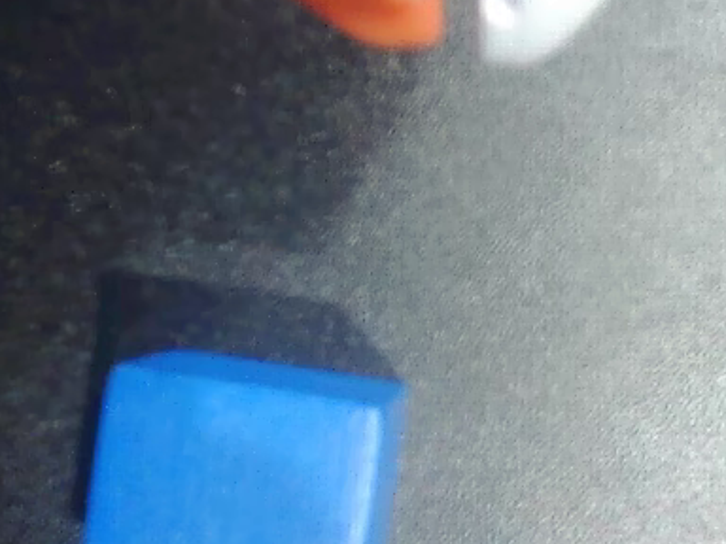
[INFO] the point at (505, 469) depth estimate: 0.164 m
[INFO] camera-to-point at (583, 348) distance: 0.163 m
[INFO] the point at (681, 269) z-depth: 0.161 m
